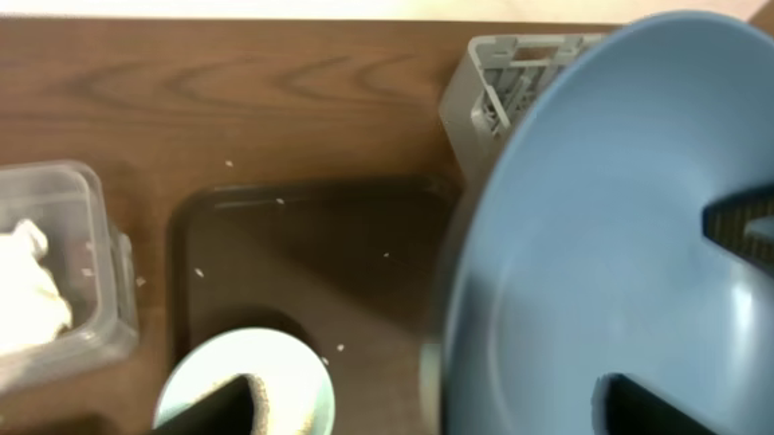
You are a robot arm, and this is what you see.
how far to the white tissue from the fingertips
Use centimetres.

37.0 centimeters

